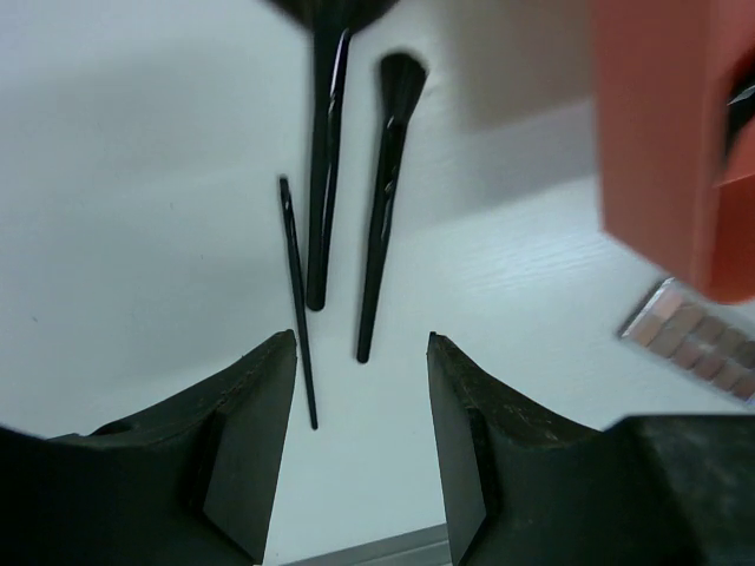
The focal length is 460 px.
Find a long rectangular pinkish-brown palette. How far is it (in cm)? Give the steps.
Location: (675, 324)
Edge pixels: (686, 371), (718, 315)
Size in the image = sqrt((718 - 686)**2 + (371 - 315)**2) = 64 px
Actual size ~ 4.4 cm
Depth = focal length * actual size / size in the image = 460 * 4.4 / 64 = 31.6 cm
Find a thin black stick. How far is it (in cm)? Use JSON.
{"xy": [295, 262], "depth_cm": 25.2}
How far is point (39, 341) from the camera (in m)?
0.26
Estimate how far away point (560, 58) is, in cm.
23.0
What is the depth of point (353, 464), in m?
0.32
